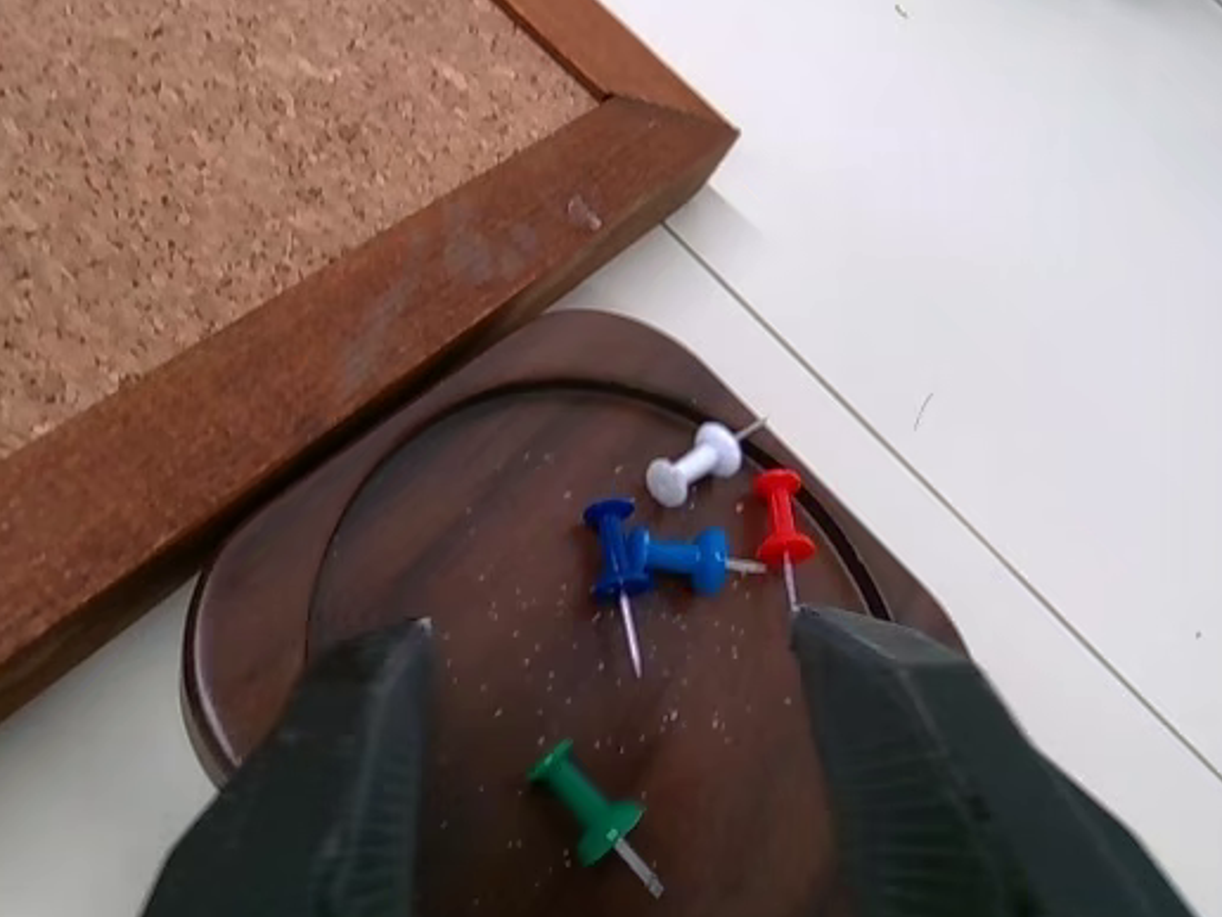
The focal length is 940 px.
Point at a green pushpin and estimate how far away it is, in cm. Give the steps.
Pixel: (607, 818)
Edge pixels: (539, 761), (659, 881)
Apparent span = √((659 − 539)² + (881 − 761)²) = 170 px
Actual span ≈ 2.1 cm
Distance = focal length × actual span ÷ apparent span = 940 × 2.1 ÷ 170 = 11.6 cm
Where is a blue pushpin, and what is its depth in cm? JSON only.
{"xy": [702, 558], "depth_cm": 12.9}
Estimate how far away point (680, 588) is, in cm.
13.0
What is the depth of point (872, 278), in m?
0.185
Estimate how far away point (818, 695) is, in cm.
10.3
